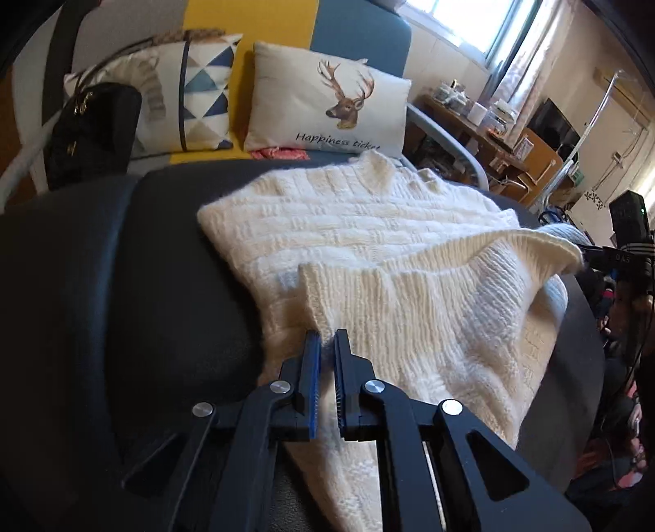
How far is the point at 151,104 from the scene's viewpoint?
1.259 feet

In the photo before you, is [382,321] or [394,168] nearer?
[382,321]

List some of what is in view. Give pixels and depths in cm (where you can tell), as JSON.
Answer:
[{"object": "black handbag", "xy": [90, 127]}, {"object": "cluttered wooden desk", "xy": [467, 127], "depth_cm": 86.1}, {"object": "cream knit sweater", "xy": [368, 228], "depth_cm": 19.0}, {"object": "triangle-pattern pillow", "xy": [192, 94], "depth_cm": 41.5}, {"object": "deer pillow", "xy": [327, 102], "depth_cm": 55.4}]

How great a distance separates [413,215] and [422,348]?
0.127 meters

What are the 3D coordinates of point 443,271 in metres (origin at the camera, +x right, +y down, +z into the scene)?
(0.094, -0.001, 0.182)

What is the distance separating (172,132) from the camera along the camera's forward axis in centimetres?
45.9

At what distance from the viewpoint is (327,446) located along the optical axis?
101mm

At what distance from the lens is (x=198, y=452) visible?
0.048 metres

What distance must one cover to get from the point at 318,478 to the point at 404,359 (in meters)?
0.085

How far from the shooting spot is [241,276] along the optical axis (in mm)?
151

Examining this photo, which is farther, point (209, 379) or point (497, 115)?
point (497, 115)

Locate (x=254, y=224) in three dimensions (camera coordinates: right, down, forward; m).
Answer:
(-0.046, -0.033, 0.166)

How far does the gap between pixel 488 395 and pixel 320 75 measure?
0.714m

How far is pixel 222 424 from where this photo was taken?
2.41 inches

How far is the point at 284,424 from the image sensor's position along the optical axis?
0.211ft

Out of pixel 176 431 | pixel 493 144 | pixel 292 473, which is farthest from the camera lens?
pixel 493 144

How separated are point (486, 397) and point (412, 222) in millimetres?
157

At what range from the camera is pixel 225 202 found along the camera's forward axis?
0.569ft
